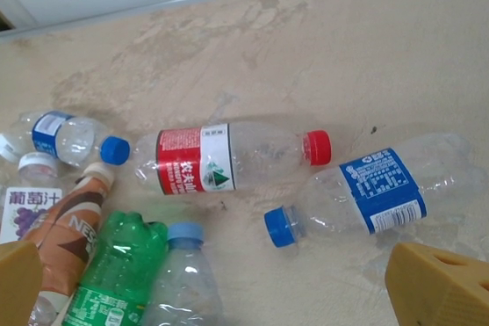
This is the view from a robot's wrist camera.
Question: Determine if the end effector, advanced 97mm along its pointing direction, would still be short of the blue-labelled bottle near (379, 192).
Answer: Yes

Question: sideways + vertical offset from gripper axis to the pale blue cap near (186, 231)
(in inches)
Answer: The in-plane displacement from the gripper axis to the pale blue cap near (186, 231) amounts to 0.9in to the left and 5.3in down.

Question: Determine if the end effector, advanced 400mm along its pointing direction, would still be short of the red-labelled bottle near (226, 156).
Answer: No

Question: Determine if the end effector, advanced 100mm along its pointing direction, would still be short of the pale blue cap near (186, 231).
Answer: Yes

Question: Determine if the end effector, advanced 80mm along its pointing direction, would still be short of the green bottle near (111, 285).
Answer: Yes

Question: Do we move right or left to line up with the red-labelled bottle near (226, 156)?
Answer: Right, as far as I can tell.

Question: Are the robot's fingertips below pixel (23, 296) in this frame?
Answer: No.

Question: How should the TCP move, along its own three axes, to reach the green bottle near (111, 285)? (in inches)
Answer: The fingertips will meet the green bottle near (111, 285) after a gripper-frame move of 3.1in to the left, 6.1in down and 4.6in forward.

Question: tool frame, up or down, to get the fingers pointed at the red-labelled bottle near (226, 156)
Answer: To aim directly at the red-labelled bottle near (226, 156), the end effector must shift, in its own frame, down.

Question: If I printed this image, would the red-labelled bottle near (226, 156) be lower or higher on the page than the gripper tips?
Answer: The red-labelled bottle near (226, 156) is higher in the image.

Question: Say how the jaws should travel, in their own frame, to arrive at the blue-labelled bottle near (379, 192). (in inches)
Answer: It's 4.7in to the right, 3.0in down and 5.3in forward.

